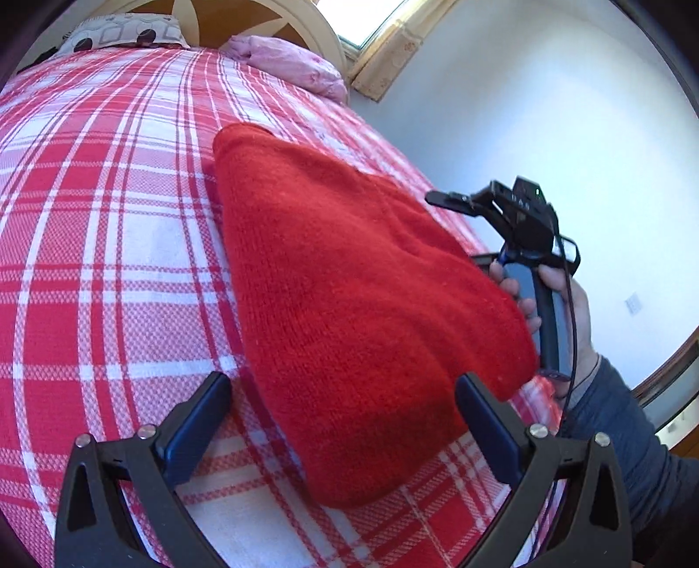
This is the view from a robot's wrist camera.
(1) Check whether the distance from the camera to the spot at pixel (321, 194) is below 3.6 inches. Yes or no?
Solution: No
(2) Can you estimate how far the spot at pixel (117, 372) is from the spot at pixel (458, 108), in inches?
Solution: 82.6
(3) what depth is the spot at pixel (185, 224) at
I need it in inches.
Solution: 6.0
(4) Taking depth into account, what's the distance between the spot at pixel (189, 490) and the spot at pixel (185, 224), in inches?
Solution: 6.1
(5) Between the spot at pixel (117, 372) and the spot at pixel (416, 191), which is further from where the shot was taken?
Solution: spot at pixel (416, 191)
(6) For this image, is the spot at pixel (494, 119) less than 80 inches away from the camera? Yes or no?
Solution: Yes
(7) What's the range from the camera to the spot at pixel (458, 108), in inches?
Solution: 54.9
(8) How much distance lies between the spot at pixel (321, 194) and the spot at pixel (494, 119), point to point, in inches?
Solution: 71.4
